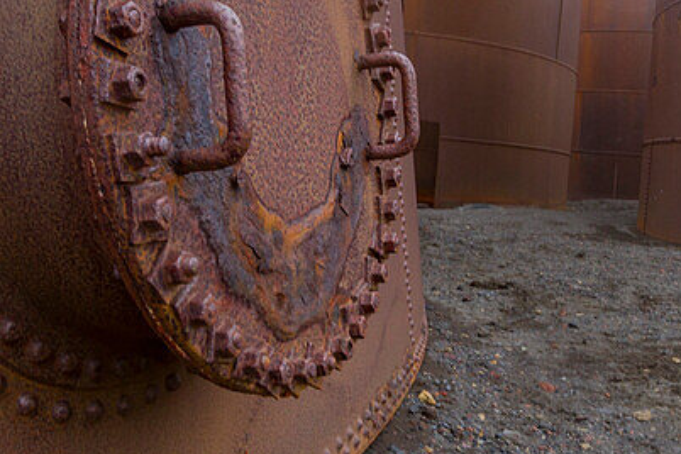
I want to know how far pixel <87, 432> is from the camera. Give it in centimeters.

Roughly 114.0 cm from the viewpoint.

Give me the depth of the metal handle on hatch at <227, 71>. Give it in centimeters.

Maybe 101.1 cm.

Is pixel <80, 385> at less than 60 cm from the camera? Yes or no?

no

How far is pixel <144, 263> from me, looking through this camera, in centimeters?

It's roughly 99.3 cm from the lens.

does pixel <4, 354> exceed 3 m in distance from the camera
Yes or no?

no

